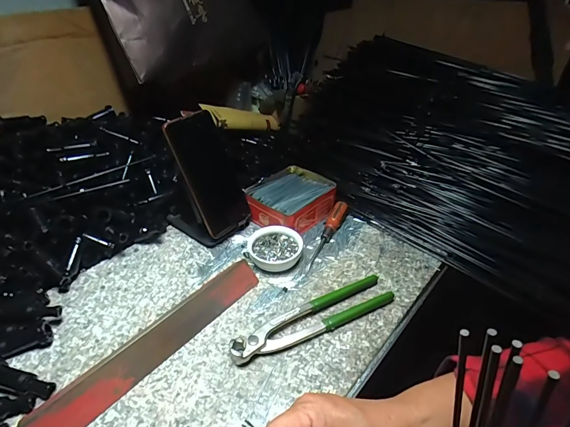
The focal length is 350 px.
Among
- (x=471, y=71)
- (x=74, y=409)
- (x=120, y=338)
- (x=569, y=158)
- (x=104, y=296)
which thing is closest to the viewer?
(x=74, y=409)

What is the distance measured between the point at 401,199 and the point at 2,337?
54.0 cm

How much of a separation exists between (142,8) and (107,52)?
11.0 cm

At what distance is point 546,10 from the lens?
0.666 meters

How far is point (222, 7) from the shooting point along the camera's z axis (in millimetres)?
741

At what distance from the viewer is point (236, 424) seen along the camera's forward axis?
1.030 ft

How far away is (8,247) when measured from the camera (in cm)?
41.8

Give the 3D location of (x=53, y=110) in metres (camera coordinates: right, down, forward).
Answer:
(-0.385, -0.171, 0.588)

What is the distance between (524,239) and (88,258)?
59.1 cm

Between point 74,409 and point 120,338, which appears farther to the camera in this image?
point 120,338

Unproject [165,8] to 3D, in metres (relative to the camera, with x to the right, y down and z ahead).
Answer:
(-0.195, -0.333, 0.575)

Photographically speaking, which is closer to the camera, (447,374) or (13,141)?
(447,374)

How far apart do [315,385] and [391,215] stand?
298 millimetres

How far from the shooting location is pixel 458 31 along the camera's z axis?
0.722 metres

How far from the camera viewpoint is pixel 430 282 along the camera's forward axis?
46.1 centimetres

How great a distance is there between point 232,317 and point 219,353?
0.046 metres

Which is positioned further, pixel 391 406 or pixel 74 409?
pixel 74 409

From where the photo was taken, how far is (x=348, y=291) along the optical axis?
434mm

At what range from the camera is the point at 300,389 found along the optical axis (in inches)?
13.43

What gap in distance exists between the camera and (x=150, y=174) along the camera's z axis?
1.817 ft

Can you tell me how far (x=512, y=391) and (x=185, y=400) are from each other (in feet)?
0.934

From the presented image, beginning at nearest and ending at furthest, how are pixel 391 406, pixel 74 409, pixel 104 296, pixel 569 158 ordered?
1. pixel 391 406
2. pixel 74 409
3. pixel 104 296
4. pixel 569 158

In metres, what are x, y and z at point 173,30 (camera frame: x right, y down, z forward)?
(-0.185, -0.303, 0.583)
